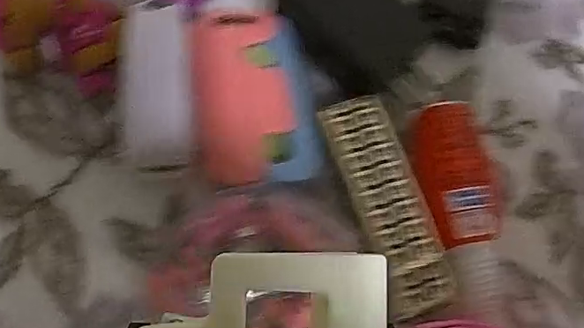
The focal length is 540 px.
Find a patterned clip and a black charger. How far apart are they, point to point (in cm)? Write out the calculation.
Patterned clip: at (382, 193), depth ~ 17.8 cm
Black charger: at (350, 17), depth ~ 18.6 cm
Gap across the image ~ 6.4 cm
Depth gap = 18.6 - 17.8 = 0.8 cm
Total distance = sqrt(gap across the image**2 + depth gap**2) = sqrt(6.4**2 + 0.8**2) = 6.4 cm
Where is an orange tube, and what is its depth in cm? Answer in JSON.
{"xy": [457, 175], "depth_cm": 17.6}
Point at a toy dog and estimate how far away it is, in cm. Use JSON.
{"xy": [38, 17], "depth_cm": 19.2}
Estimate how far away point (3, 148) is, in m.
0.205
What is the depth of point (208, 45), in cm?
18.5
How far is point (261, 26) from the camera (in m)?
0.194
